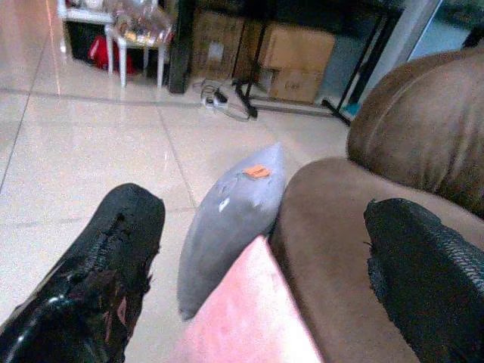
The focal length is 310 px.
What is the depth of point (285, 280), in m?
0.48
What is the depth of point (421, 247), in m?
0.07
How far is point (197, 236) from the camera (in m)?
0.65
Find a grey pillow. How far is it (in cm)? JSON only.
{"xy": [227, 216], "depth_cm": 57.0}
